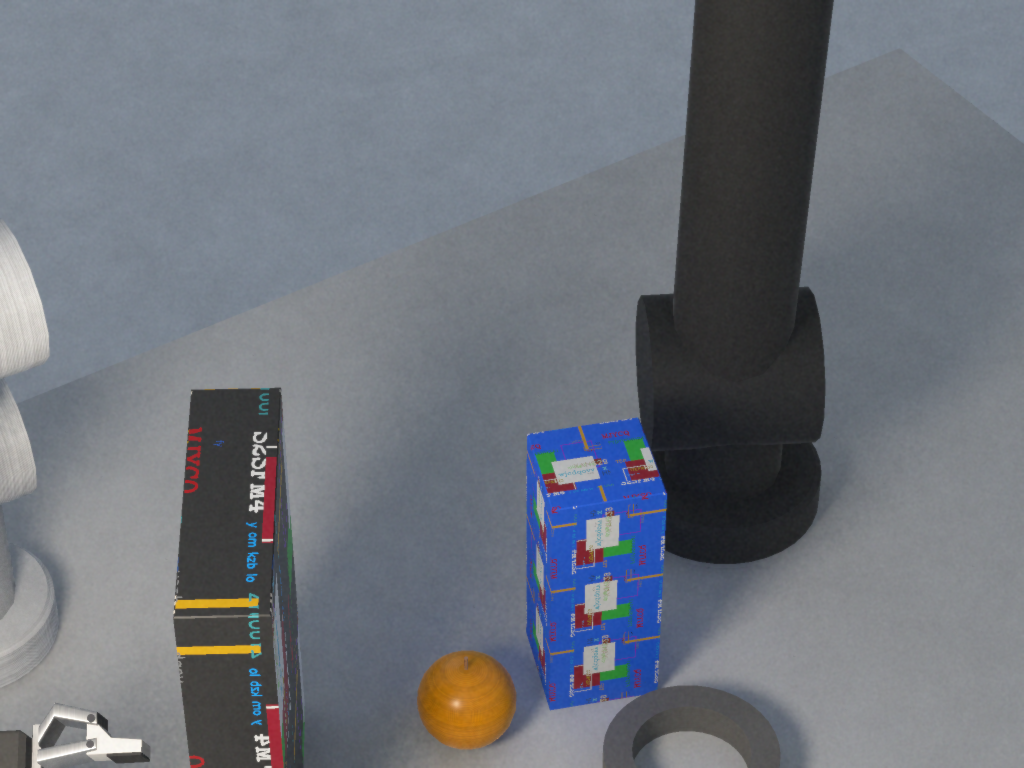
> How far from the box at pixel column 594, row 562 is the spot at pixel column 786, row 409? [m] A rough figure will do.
0.2 m
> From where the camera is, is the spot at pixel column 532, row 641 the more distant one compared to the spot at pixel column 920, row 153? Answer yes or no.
No
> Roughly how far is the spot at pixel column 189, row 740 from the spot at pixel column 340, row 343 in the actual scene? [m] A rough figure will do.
0.6 m
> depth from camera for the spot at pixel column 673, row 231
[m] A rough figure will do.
2.3 m
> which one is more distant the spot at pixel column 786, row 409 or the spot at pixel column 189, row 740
The spot at pixel column 786, row 409
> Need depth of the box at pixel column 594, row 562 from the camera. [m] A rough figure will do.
1.8 m
